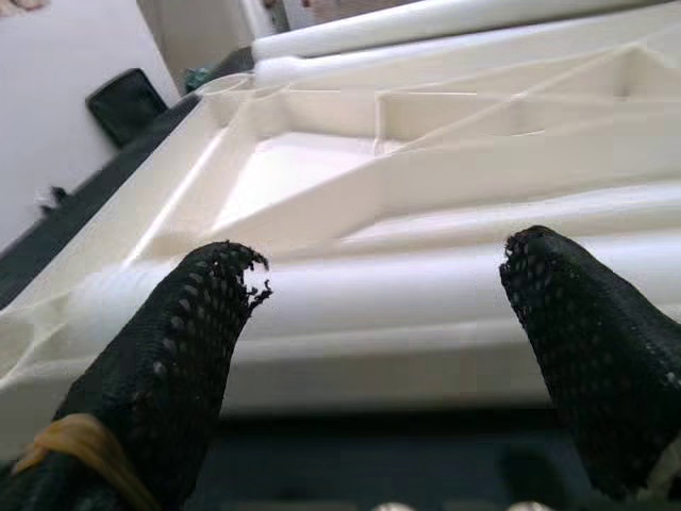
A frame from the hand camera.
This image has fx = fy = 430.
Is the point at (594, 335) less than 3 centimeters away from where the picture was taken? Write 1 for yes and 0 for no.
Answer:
0
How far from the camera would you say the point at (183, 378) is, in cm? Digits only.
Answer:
6.6
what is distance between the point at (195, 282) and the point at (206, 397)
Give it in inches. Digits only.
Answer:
0.8
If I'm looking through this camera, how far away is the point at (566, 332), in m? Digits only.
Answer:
0.076
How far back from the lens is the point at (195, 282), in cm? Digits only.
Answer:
7.7
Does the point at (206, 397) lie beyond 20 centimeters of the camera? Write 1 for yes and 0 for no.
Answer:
0
